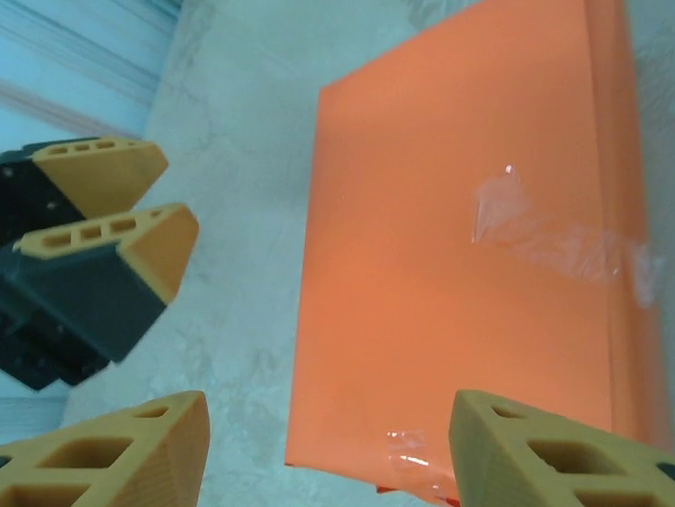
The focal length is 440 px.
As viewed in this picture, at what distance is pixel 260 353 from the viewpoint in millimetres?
356

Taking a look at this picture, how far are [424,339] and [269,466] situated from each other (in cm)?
20.6

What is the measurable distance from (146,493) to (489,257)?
139 millimetres

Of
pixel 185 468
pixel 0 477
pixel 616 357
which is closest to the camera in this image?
pixel 0 477

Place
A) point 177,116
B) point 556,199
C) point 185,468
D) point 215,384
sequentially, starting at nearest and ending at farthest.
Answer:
point 185,468, point 556,199, point 215,384, point 177,116

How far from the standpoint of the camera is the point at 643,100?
0.698ft

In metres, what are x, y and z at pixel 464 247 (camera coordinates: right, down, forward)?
(0.050, -0.002, 0.176)

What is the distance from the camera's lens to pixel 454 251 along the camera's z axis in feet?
0.58

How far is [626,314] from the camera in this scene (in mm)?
138

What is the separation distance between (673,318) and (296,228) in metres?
0.25

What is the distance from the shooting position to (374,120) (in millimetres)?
224

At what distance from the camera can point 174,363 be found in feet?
1.45

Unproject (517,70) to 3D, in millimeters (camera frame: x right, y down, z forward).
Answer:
(71, -72, 173)

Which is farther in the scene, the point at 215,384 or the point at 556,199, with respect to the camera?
the point at 215,384

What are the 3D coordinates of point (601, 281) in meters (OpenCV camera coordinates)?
(0.085, 0.009, 0.142)

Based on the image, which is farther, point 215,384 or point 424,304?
point 215,384

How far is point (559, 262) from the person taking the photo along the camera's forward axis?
151mm

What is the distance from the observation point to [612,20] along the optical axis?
159mm

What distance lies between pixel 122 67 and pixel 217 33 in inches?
7.64

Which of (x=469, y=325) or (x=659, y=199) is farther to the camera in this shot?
(x=659, y=199)

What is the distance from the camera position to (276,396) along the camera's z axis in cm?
33.2

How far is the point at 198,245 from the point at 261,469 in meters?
0.24
